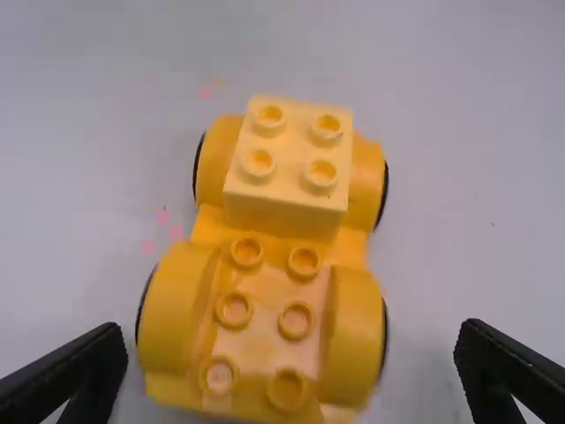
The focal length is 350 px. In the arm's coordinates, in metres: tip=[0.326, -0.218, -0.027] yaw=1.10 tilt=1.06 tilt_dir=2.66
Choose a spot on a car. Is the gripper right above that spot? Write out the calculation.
Car: at (272, 336)
Going straight down, the gripper lands at: (291, 340)
Gap right in the image ≈ -0.005 m
Gap up in the image ≈ -0.001 m
Image right, in the arm's axes = (cos(yaw), sin(yaw)) = (cos(1.10), sin(1.10)) = (0.454, 0.891)
Image up, in the arm's axes = (-sin(yaw), cos(yaw)) = (-0.891, 0.454)
Move = gap right · image right + gap up · image up = -0.005 · (0.454, 0.891) + (-0.001) · (-0.891, 0.454) = (-0.001, -0.005) m
Goal = tip + move = (0.326, -0.218) + (-0.001, -0.005) = (0.325, -0.223) m
Distance to move = √((-0.001)² + (-0.005)²) = 0.005 m
Lined up (within 0.02 m)? 0.005 < 0.02, so yes
